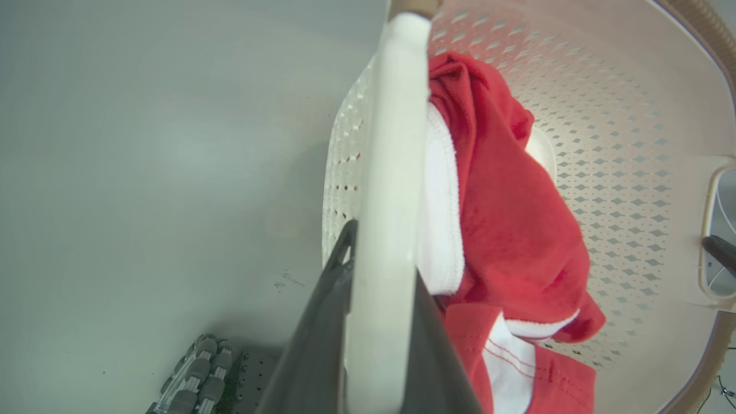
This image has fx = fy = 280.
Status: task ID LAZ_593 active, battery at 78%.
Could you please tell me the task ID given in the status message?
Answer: The task ID is LAZ_593.
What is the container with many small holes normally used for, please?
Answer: Holding or carrying laundry
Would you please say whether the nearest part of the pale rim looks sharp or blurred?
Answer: The nearest part of the rim looks blurred.
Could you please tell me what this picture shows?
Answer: A pale perforated basket holding red and white fabric items sits on a grey surface, with dark gripper fingers at its near rim.
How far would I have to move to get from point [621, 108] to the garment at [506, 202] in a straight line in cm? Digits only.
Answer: 20.0
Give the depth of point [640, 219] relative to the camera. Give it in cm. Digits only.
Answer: 23.5
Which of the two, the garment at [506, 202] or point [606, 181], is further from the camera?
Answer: point [606, 181]
